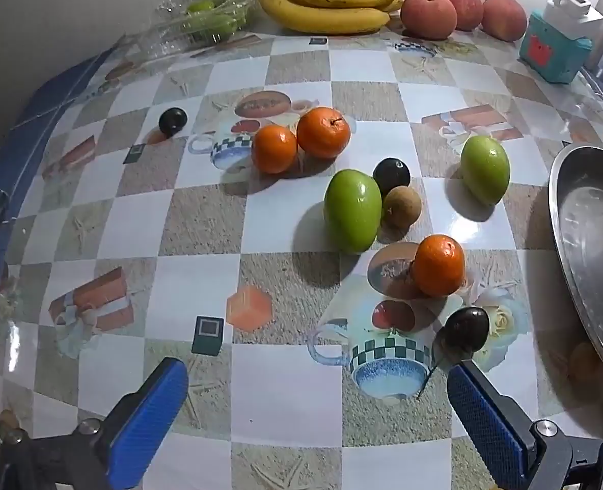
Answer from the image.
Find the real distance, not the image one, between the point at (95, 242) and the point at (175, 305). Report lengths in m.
0.111 m.
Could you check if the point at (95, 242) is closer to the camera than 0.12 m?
No.
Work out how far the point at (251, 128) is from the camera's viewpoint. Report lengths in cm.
26.3 cm.
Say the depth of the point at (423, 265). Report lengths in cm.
16.5 cm.
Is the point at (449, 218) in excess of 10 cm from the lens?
Yes.
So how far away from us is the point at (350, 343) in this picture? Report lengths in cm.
17.6 cm.
